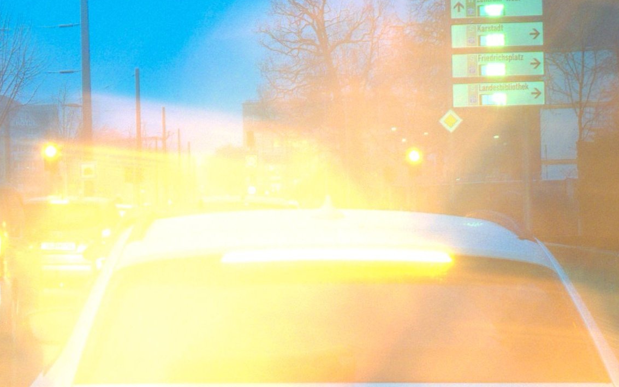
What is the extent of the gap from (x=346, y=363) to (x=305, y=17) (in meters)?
32.0

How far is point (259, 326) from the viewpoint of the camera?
14.1ft

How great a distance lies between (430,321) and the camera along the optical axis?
4.25m

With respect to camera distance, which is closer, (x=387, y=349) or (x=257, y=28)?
(x=387, y=349)

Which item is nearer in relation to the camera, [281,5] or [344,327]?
[344,327]

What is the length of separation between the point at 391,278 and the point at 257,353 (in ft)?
1.18

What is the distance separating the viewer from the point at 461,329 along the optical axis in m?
4.27

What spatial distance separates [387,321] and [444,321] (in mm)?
132

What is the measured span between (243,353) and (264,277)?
21 centimetres

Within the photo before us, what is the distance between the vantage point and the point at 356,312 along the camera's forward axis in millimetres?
4262

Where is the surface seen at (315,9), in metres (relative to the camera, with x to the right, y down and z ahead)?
(0.12, -3.52, 36.12)

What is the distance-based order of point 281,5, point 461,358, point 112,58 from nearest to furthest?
point 461,358, point 281,5, point 112,58

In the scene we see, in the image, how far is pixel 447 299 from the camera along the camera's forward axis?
14.0ft

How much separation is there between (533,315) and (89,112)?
189 feet

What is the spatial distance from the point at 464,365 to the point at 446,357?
69mm

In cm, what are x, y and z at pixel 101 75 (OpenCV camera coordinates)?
(-681, -383, 6120)

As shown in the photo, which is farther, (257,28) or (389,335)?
(257,28)

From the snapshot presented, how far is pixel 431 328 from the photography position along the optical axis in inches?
167

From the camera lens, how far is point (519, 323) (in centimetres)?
425

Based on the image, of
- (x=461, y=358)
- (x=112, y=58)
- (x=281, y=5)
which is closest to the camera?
(x=461, y=358)

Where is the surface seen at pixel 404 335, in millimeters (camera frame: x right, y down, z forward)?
(217, 323, 4276)

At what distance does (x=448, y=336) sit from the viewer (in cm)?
428

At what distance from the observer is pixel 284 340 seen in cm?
427
